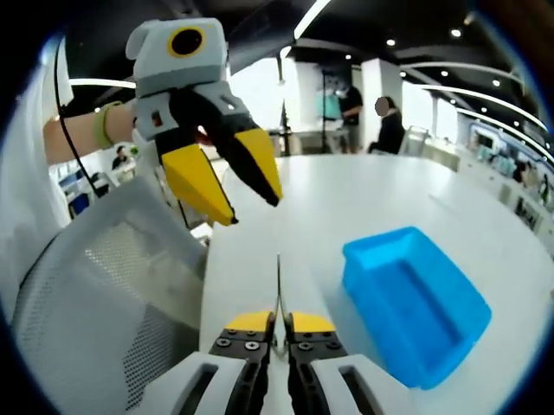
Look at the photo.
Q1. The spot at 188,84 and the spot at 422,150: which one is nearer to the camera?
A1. The nearer one is the spot at 188,84.

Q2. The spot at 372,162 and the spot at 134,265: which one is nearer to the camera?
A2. The nearer one is the spot at 134,265.

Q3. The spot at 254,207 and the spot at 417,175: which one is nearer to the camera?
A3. The nearer one is the spot at 254,207.

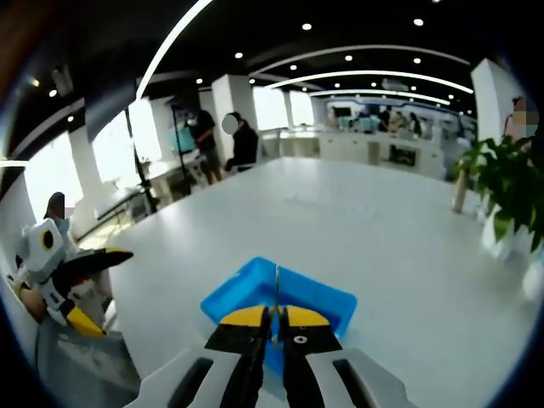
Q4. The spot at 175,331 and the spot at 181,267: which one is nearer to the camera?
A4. The nearer one is the spot at 175,331.

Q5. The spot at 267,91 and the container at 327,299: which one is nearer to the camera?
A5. The nearer one is the container at 327,299.

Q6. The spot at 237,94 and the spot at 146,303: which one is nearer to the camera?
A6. The nearer one is the spot at 146,303.

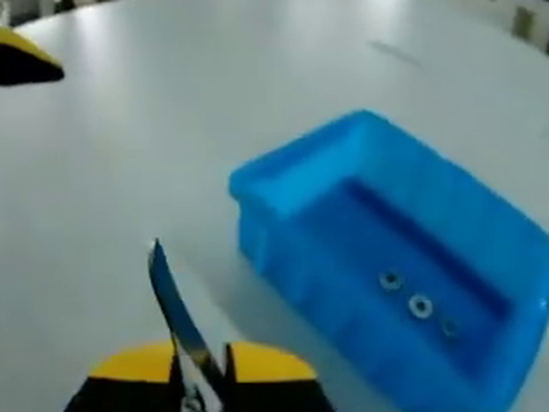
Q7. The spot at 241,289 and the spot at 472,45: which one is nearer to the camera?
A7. The nearer one is the spot at 241,289.

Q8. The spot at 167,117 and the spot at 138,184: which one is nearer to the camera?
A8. The nearer one is the spot at 138,184.

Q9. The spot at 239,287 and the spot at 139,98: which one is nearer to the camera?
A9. The nearer one is the spot at 239,287.

